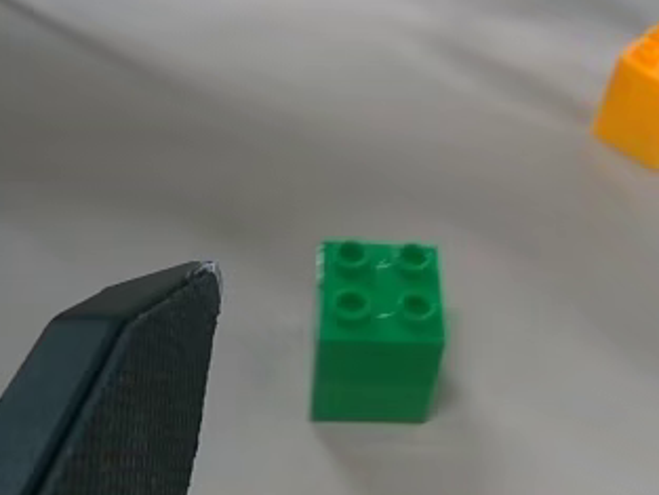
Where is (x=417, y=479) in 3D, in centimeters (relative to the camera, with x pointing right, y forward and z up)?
(2.3, 21.1, -5.8)

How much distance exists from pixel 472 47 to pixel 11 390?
290 mm

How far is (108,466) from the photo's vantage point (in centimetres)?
7.2

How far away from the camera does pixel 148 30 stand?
0.33 meters

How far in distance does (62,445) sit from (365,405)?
152 mm

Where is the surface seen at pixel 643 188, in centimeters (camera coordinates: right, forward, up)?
(11.4, 28.9, 2.1)

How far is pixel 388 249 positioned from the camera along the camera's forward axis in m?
0.21

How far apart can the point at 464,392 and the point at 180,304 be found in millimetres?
149

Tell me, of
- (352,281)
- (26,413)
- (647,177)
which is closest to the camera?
(26,413)

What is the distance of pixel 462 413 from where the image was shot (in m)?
0.22

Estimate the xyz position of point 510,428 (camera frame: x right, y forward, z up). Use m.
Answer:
(0.049, 0.220, -0.048)

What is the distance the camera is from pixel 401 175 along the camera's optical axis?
0.925 ft

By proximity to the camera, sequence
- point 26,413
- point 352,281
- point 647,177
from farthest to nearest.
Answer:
point 647,177, point 352,281, point 26,413

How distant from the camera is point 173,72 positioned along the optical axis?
12.18 inches

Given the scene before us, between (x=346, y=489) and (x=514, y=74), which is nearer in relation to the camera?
(x=346, y=489)

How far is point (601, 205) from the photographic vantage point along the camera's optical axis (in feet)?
0.92

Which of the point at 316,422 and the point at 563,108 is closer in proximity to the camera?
the point at 316,422

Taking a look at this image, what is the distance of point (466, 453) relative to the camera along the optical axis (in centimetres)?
21.5

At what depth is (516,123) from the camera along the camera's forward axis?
12.02 inches

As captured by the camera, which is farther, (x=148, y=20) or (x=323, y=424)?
(x=148, y=20)

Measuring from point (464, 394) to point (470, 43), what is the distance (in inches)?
6.60

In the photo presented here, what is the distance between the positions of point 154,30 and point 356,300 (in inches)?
6.81
